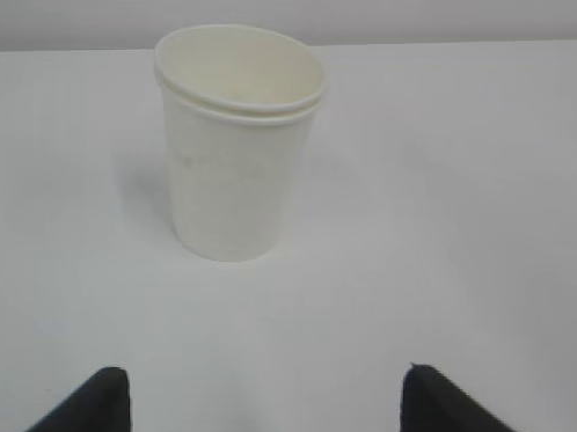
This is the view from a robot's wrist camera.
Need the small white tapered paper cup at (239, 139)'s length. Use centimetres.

About 10.4 centimetres, I think.

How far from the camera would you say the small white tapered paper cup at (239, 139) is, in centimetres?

Around 21.7 centimetres.

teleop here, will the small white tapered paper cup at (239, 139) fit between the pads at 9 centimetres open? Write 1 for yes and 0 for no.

1

